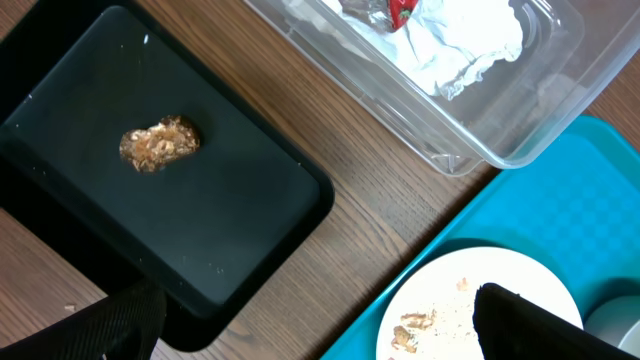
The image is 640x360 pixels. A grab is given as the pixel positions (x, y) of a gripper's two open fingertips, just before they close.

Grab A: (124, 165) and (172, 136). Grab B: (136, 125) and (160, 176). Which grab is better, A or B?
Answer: B

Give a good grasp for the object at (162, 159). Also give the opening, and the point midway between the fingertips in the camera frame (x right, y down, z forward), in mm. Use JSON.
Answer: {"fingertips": [[154, 115], [176, 176]], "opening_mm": 57, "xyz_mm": [-139, -31, 287]}

